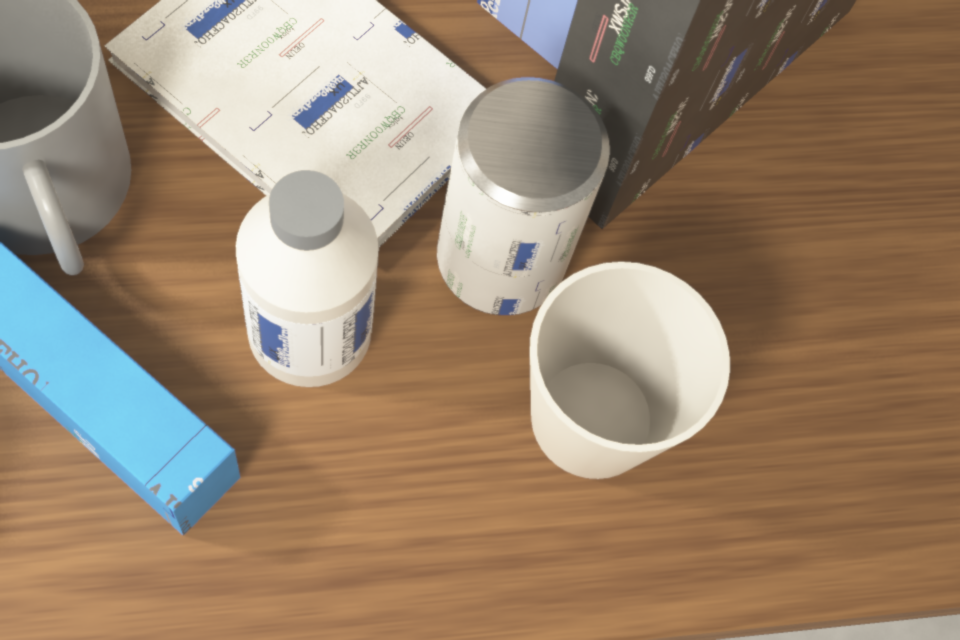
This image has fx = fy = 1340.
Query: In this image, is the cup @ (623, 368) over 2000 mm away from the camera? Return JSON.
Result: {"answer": false}
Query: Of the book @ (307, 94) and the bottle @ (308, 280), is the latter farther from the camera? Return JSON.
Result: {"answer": false}
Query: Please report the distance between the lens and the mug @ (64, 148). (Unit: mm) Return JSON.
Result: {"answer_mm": 589}
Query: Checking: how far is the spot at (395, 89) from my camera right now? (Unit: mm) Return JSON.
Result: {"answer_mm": 702}
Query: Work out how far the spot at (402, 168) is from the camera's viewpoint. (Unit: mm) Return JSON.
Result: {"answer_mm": 684}
